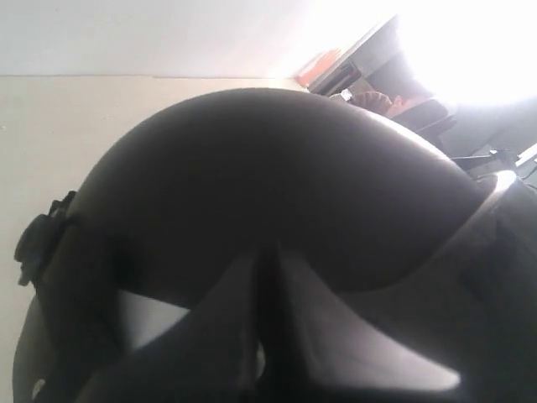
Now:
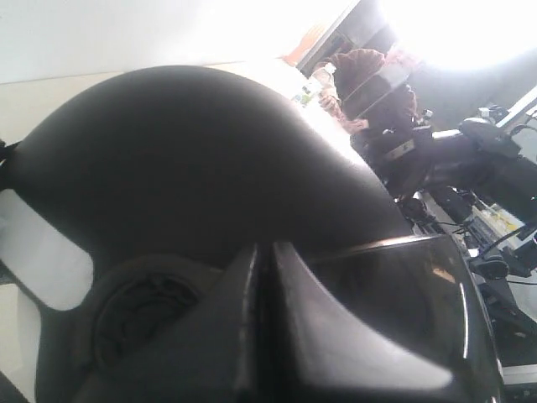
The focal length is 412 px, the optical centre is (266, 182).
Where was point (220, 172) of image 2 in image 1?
[375, 200]
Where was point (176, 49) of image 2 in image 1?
[204, 59]
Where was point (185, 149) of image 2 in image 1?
[339, 173]
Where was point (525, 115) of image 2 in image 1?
[533, 162]
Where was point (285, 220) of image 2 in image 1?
[444, 259]
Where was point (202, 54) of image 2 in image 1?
[226, 66]
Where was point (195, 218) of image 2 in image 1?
[353, 247]
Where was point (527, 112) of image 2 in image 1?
[535, 160]
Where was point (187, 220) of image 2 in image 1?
[344, 248]
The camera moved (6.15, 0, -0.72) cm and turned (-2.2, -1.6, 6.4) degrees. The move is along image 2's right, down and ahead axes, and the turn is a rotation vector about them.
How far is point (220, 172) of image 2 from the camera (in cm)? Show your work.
Match in image 1: (375, 200)
Lens distortion: small
Without the rotation = (375, 200) rotated by (2.2, 1.6, -6.4) degrees = (388, 171)
Shift in x = 388 − 220 = 168 px
Pixels from centre = 388 − 266 = 122 px
Depth = (focal length × move right − pixels from centre × move ahead) / shift = (412 × 6.15 − 122 × (-0.72)) / 168 = (2533.8 − (-87.84)) / 168 = 2621.64 / 168 = 15.6 cm
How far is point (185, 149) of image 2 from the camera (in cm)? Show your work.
Match in image 1: (339, 173)
Lens distortion: small
Without the rotation = (339, 173) rotated by (2.2, 1.6, -6.4) degrees = (349, 148)
Shift in x = 349 − 185 = 164 px
Pixels from centre = 349 − 266 = 83 px
Depth = (focal length × move right − pixels from centre × move ahead) / shift = (412 × 6.15 − 83 × (-0.72)) / 164 = (2533.8 − (-59.76)) / 164 = 2593.56 / 164 = 15.8 cm
